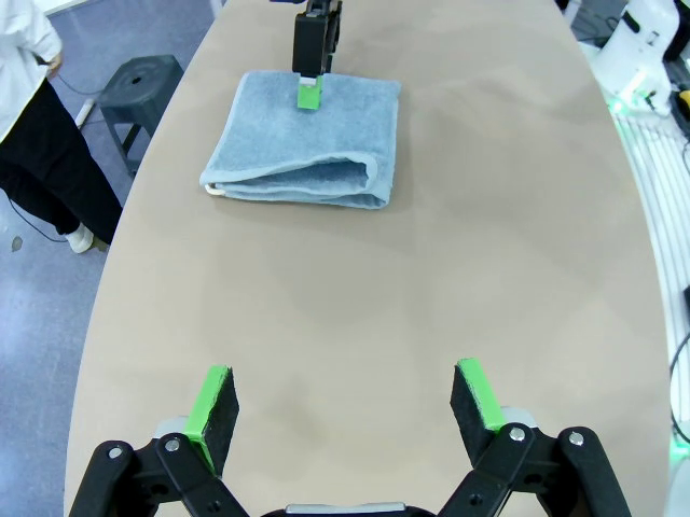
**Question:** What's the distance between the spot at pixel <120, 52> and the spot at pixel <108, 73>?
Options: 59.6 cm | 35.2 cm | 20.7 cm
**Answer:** 20.7 cm

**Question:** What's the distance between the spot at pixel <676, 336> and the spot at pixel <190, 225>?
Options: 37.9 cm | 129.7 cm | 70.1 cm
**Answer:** 70.1 cm

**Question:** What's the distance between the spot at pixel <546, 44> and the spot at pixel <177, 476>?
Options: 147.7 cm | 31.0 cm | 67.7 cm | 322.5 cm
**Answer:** 67.7 cm

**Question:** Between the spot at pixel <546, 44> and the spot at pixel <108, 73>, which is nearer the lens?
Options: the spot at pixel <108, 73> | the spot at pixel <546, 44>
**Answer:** the spot at pixel <546, 44>

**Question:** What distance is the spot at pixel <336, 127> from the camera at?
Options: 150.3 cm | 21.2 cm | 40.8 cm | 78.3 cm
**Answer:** 40.8 cm

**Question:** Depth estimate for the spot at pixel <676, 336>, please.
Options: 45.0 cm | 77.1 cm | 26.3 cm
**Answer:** 45.0 cm

